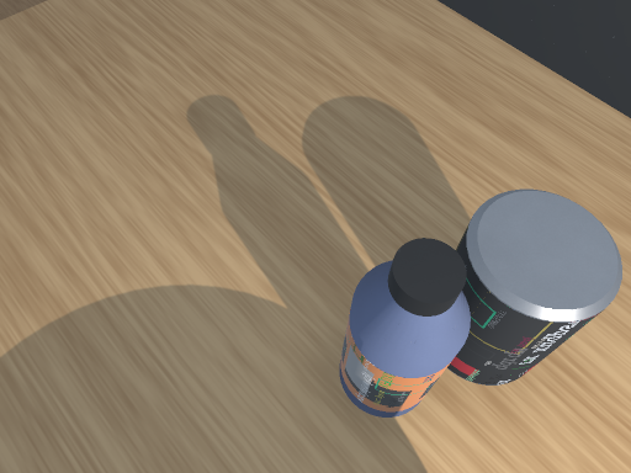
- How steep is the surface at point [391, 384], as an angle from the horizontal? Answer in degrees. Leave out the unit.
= 90
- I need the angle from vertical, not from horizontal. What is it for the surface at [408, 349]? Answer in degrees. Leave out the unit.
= 29
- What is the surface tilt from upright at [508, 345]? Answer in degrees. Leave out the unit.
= 0
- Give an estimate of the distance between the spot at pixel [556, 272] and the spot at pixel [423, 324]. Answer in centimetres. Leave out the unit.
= 7.3
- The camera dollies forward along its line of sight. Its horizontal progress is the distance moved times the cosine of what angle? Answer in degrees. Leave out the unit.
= 58
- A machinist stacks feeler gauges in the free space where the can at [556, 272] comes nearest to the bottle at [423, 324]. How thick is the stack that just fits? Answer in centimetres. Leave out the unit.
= 0.6
